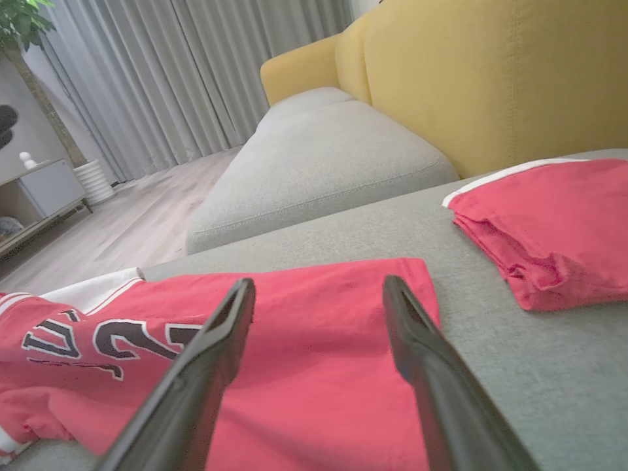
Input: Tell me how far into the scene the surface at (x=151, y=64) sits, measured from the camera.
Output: Estimated at 3.254 meters.
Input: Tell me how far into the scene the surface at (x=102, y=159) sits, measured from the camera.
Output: Estimated at 3.557 meters.
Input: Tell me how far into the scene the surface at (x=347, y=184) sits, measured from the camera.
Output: Estimated at 0.609 meters.
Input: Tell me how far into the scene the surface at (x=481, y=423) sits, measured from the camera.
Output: Estimated at 0.058 meters.
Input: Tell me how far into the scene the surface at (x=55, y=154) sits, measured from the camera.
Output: Estimated at 2.959 meters.
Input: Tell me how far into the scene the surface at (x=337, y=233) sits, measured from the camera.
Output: Estimated at 0.355 meters.
